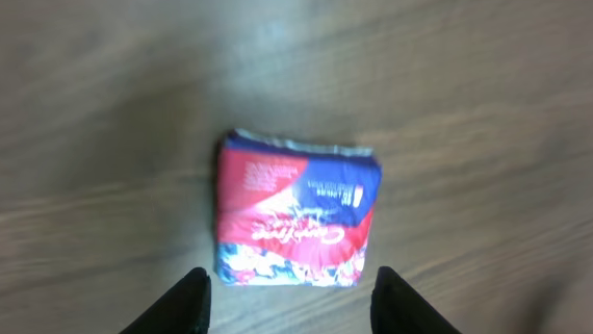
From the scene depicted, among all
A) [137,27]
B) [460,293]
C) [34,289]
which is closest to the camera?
[137,27]

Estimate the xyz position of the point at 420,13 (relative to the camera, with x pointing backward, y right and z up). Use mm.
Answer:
(-303, 111, 137)

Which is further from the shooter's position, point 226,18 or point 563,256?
point 563,256

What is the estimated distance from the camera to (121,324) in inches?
12.70

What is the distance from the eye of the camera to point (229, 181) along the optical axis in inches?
9.93

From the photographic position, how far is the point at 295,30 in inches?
11.17

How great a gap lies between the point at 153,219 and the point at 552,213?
440mm

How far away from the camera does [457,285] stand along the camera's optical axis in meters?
0.400

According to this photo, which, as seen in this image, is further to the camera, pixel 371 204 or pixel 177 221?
pixel 177 221

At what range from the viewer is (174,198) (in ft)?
0.985

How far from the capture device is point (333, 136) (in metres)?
0.317

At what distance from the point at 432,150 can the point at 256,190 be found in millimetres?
192

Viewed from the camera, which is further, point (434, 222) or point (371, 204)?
point (434, 222)

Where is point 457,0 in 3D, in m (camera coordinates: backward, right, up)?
(-0.307, 0.145, 0.150)

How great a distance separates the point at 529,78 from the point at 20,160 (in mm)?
473

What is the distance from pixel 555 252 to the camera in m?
0.419

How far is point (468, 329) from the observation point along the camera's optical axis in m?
0.425

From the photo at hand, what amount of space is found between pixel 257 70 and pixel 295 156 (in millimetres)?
85

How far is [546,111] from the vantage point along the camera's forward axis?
14.18 inches

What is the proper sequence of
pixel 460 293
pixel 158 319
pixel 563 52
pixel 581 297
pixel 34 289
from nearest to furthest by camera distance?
pixel 158 319
pixel 34 289
pixel 563 52
pixel 460 293
pixel 581 297

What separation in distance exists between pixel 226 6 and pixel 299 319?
316mm

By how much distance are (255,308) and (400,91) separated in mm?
261

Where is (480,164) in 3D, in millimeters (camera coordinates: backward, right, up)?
(-360, 193, 2)
